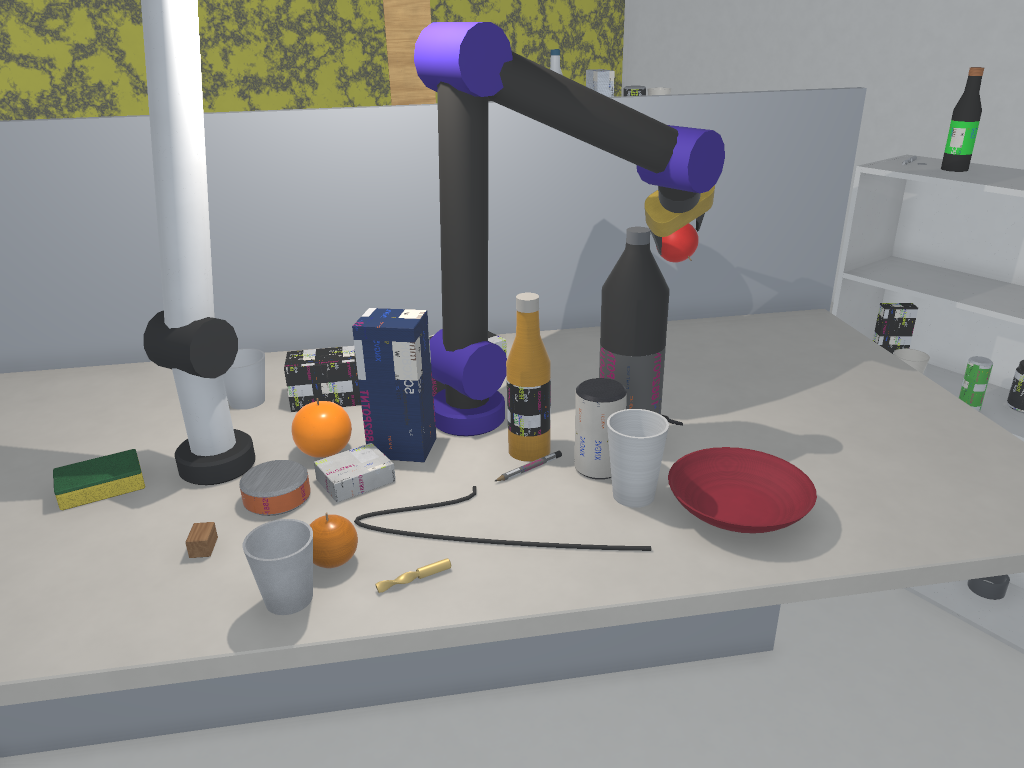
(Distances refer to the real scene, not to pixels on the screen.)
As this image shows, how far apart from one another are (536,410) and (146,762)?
135.9cm

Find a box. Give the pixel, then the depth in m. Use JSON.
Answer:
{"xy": [396, 382], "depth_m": 1.037}

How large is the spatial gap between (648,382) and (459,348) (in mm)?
271

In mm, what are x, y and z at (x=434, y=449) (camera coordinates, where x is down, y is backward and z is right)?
(94, -1118, -111)

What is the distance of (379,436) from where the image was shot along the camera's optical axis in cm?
107.9

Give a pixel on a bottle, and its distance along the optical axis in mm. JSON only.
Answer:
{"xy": [528, 385], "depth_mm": 1032}

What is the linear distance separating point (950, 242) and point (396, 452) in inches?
67.39

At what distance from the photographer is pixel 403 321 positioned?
1.021 metres

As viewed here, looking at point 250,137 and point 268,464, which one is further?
point 250,137

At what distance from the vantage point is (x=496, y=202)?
1.395 metres

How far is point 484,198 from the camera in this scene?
3.420 feet

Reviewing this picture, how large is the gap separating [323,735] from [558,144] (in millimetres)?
1398

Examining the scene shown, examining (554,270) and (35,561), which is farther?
(554,270)

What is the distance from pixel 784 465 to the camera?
3.273 ft

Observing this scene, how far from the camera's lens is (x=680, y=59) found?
15.258ft

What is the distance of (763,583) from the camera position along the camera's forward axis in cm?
84.7

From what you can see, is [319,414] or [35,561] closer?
[35,561]

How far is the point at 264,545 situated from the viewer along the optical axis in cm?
83.2

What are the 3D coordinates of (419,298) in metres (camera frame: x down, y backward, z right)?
(-0.159, -1.450, -0.172)
